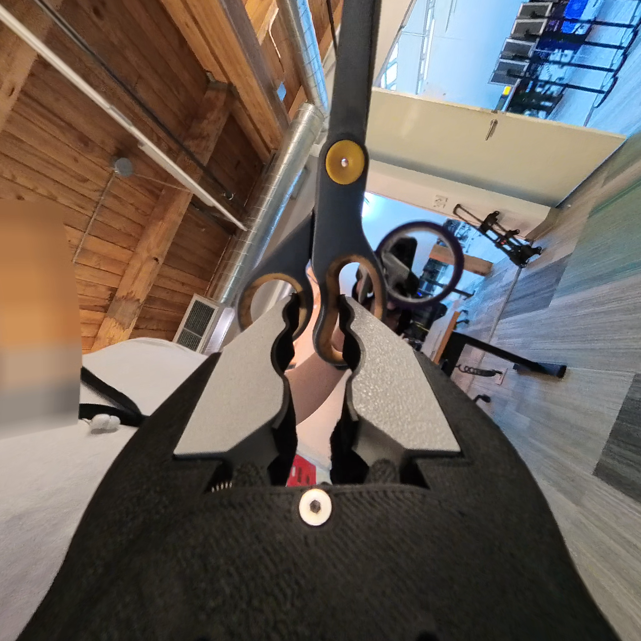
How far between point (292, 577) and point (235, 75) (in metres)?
3.347

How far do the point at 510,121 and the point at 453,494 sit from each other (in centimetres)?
306.7

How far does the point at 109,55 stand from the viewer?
1.877 meters

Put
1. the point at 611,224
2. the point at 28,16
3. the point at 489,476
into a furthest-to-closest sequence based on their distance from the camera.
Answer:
the point at 611,224, the point at 28,16, the point at 489,476

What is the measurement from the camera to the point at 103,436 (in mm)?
225

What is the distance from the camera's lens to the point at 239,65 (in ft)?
7.518

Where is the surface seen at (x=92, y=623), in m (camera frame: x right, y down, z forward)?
(-0.032, 0.043, 0.038)

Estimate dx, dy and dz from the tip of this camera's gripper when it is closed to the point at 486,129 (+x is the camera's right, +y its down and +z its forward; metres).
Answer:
(1.415, -1.620, 2.141)

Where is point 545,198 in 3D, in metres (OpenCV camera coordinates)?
(2.211, -1.201, 2.641)

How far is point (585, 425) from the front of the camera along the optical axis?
125.0 cm

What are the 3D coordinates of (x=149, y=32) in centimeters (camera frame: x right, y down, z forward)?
(-129.1, -217.3, 203.0)

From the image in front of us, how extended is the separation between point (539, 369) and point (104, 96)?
3.547 m

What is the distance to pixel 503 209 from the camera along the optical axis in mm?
2650

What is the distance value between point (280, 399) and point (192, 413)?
0.023 meters

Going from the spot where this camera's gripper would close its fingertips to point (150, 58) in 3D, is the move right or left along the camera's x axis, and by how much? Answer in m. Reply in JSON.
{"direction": "left", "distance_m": 1.324}

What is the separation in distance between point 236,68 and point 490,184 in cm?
263.5

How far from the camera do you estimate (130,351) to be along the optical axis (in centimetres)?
31.7

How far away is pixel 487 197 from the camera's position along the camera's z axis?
267.1cm

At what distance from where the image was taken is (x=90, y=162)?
202.0cm

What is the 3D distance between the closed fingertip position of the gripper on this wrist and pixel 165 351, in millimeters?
275

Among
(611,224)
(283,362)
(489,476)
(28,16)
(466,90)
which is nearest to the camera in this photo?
(489,476)

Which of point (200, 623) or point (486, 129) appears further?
point (486, 129)

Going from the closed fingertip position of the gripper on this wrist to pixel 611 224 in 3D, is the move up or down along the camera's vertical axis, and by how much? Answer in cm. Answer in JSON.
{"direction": "up", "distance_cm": 60.5}

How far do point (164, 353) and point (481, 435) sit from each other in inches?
13.91

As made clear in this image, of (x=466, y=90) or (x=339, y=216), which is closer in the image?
(x=339, y=216)

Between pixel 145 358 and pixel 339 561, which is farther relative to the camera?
pixel 145 358

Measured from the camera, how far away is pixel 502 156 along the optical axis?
244.8 centimetres
